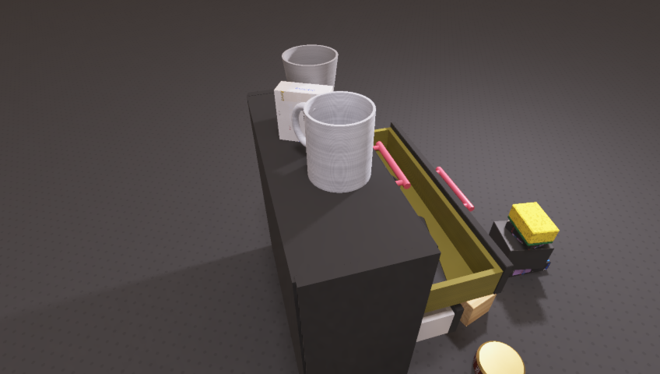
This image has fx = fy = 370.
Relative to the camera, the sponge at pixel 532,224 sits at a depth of 77.1 cm.
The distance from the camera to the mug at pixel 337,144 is 42.0 cm.
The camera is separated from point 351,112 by 48.0 cm.
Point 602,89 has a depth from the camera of 159.4 cm.
